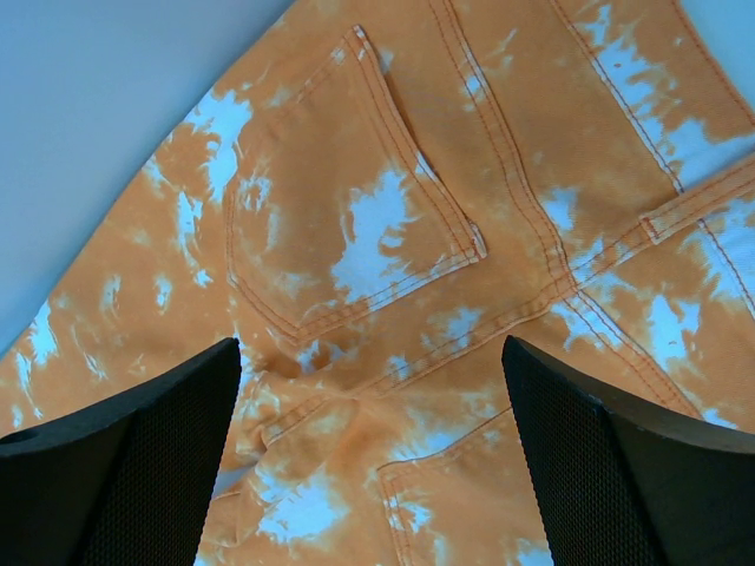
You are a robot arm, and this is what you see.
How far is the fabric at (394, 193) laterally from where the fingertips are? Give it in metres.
0.013m right

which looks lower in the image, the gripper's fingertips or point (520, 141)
the gripper's fingertips

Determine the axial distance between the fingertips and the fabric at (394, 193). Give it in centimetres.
12.1cm

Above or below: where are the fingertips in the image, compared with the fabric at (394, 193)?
below

